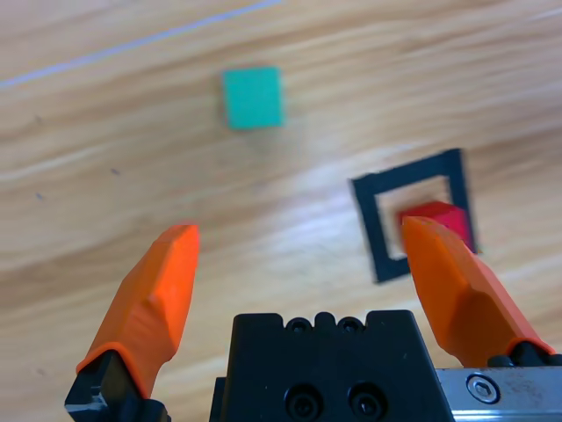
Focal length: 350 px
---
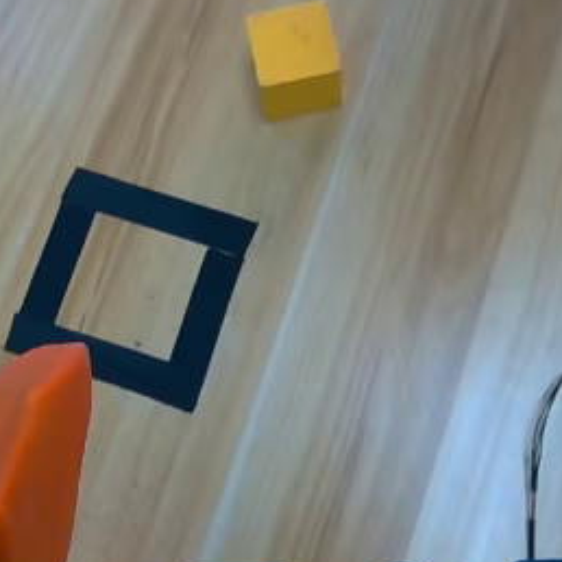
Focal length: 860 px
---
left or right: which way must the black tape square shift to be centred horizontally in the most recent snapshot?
Right
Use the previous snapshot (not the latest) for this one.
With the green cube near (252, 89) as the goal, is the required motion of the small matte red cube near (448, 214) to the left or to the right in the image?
Left
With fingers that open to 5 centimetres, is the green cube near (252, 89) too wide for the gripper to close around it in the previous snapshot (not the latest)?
No
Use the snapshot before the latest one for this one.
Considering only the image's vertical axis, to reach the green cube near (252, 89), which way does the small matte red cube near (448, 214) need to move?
Up
